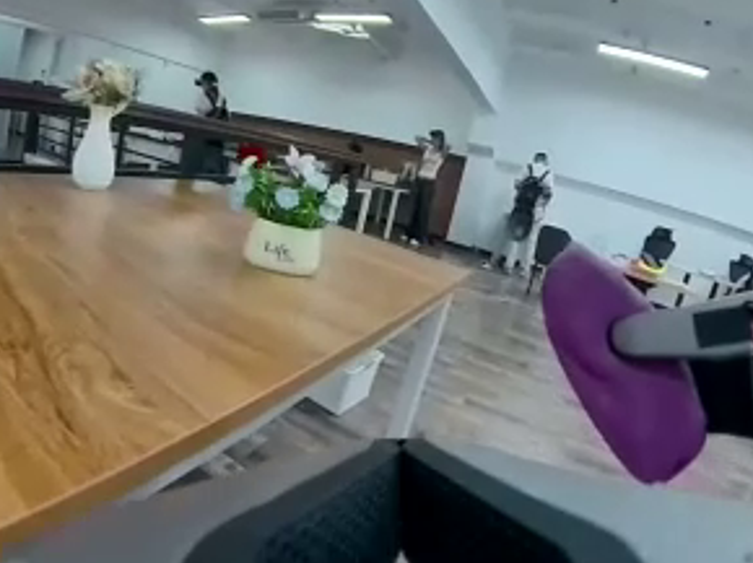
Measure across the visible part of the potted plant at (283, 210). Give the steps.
Real size ≈ 15.4 cm
Opposite edges: (231, 190), (320, 225)
Size in the image = √((320 − 231)² + (225 − 190)²) = 96 px
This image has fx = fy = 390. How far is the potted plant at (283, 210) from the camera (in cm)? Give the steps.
Depth = focal length × real size / size in the image = 390 × 15.4 / 96 = 62.6 cm
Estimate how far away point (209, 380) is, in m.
0.306
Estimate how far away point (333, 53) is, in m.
5.464
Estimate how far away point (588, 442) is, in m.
1.662
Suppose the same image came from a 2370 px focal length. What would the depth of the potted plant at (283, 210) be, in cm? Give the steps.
Depth = focal length × real size / size in the image = 2370 × 15.4 / 96 = 380.2 cm
